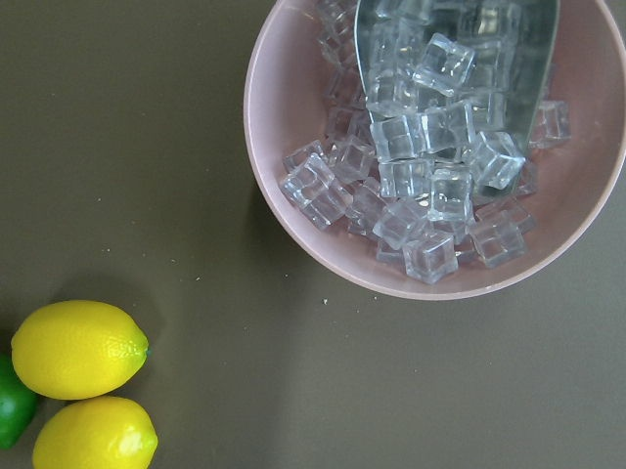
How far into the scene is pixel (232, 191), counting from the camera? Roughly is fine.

35 cm

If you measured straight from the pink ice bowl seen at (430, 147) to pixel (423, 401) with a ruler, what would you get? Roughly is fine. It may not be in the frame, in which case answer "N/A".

20 cm

